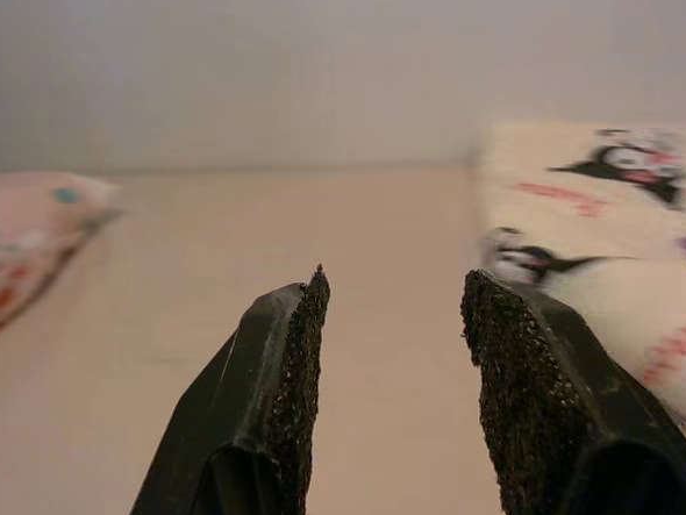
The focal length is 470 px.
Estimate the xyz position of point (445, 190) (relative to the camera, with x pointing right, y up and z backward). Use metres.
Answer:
(0.200, 0.131, -0.918)

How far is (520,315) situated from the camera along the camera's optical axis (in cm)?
7.9

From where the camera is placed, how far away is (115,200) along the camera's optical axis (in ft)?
3.318

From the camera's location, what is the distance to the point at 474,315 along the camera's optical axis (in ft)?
0.340

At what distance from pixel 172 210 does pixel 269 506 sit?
95.8cm

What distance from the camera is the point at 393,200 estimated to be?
0.904 meters

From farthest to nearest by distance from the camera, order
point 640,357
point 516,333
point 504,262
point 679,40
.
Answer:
point 679,40 → point 504,262 → point 640,357 → point 516,333

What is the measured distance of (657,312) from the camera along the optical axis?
1.591 ft

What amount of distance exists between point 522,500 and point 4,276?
84.2 cm

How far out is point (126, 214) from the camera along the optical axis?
37.69 inches

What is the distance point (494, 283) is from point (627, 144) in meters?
0.977

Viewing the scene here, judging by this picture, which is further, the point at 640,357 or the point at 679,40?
the point at 679,40

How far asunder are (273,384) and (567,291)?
559 mm

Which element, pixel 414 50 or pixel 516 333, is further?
pixel 414 50

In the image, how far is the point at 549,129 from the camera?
37.46 inches

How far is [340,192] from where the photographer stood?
0.948m

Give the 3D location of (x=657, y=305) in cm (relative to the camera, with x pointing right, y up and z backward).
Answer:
(32.8, -5.0, -48.8)

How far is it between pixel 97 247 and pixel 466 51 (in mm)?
794

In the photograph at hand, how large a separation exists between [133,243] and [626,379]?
0.916 meters

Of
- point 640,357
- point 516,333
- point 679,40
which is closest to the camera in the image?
point 516,333

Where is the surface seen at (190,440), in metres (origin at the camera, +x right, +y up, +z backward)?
(-0.020, -0.024, -0.062)

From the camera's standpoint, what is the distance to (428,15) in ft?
2.878

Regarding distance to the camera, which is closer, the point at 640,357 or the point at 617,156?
the point at 640,357
